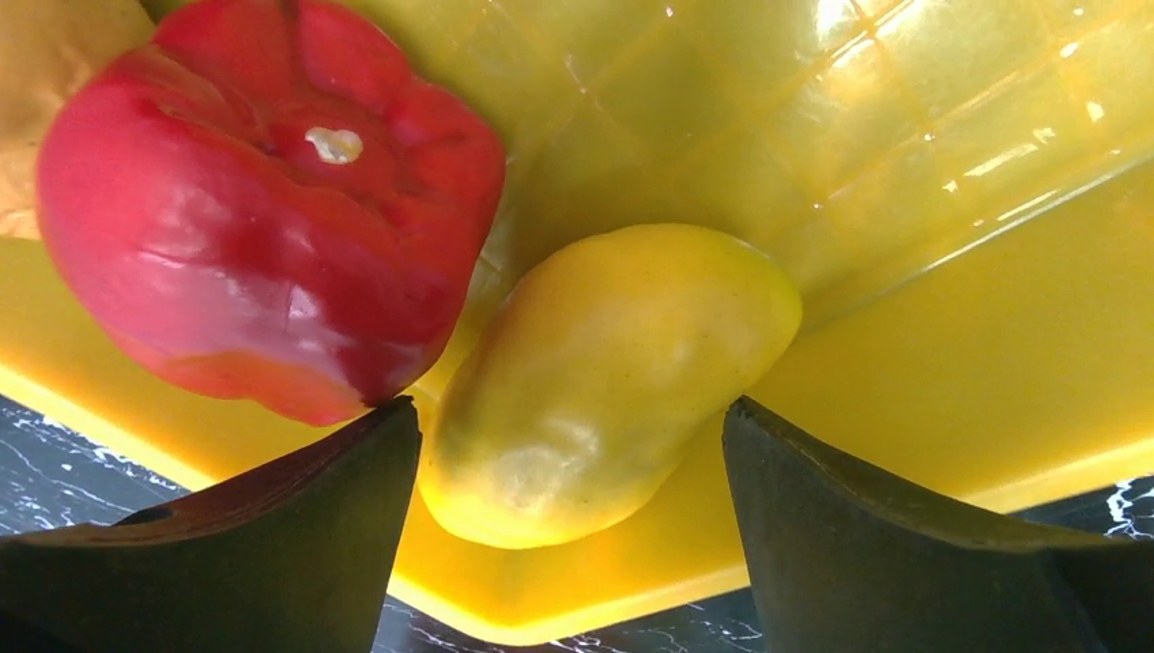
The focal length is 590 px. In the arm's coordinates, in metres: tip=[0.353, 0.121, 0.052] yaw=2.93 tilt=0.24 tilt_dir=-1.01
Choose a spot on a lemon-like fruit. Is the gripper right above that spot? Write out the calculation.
Lemon-like fruit: at (614, 367)
Where the gripper would land: (570, 407)
Gap right in the image ≈ 0.011 m
Gap up in the image ≈ 0.026 m
Image right, in the arm's axes = (cos(yaw), sin(yaw)) = (cos(2.93), sin(2.93)) = (-0.978, 0.210)
Image up, in the arm's axes = (-sin(yaw), cos(yaw)) = (-0.210, -0.978)
Move = gap right · image right + gap up · image up = 0.011 · (-0.978, 0.210) + 0.026 · (-0.210, -0.978) = (-0.016, -0.023) m
Goal = tip + move = (0.353, 0.121) + (-0.016, -0.023) = (0.337, 0.098) m
Length of the move = √((-0.016)² + (-0.023)²) = 0.028 m
Lined up (within 0.02 m)? 0.028 ≥ 0.02, so no
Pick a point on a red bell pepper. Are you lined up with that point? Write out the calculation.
Red bell pepper: at (257, 204)
Where the gripper would land: (570, 407)
Gap right in the image ≈ -0.045 m
Gap up in the image ≈ 0.067 m
Image right, in the arm's axes = (cos(yaw), sin(yaw)) = (cos(2.93), sin(2.93)) = (-0.978, 0.210)
Image up, in the arm's axes = (-sin(yaw), cos(yaw)) = (-0.210, -0.978)
Move = gap right · image right + gap up · image up = -0.045 · (-0.978, 0.210) + 0.067 · (-0.210, -0.978) = (0.030, -0.075) m
Goal = tip + move = (0.353, 0.121) + (0.030, -0.075) = (0.383, 0.046) m
Length of the move = √(0.030² + (-0.075)²) = 0.081 m
Lined up (within 0.02 m)? 0.081 ≥ 0.02, so no
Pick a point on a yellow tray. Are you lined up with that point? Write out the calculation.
Yellow tray: at (953, 340)
Where the gripper would land: (570, 407)
Gap right in the image ≈ 0.083 m
Gap up in the image ≈ 0.027 m
Image right, in the arm's axes = (cos(yaw), sin(yaw)) = (cos(2.93), sin(2.93)) = (-0.978, 0.210)
Image up, in the arm's axes = (-sin(yaw), cos(yaw)) = (-0.210, -0.978)
Move = gap right · image right + gap up · image up = 0.083 · (-0.978, 0.210) + 0.027 · (-0.210, -0.978) = (-0.087, -0.009) m
Goal = tip + move = (0.353, 0.121) + (-0.087, -0.009) = (0.266, 0.112) m
Length of the move = √((-0.087)² + (-0.009)²) = 0.087 m
Lined up (within 0.02 m)? 0.087 ≥ 0.02, so no
